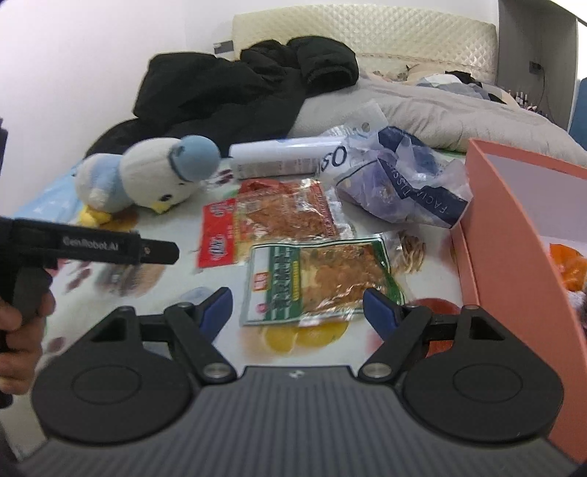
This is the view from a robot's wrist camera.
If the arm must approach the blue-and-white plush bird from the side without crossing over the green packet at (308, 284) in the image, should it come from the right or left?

Left

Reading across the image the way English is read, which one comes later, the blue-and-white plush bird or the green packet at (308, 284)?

The green packet

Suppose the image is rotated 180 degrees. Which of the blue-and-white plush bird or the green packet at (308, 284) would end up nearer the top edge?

The green packet

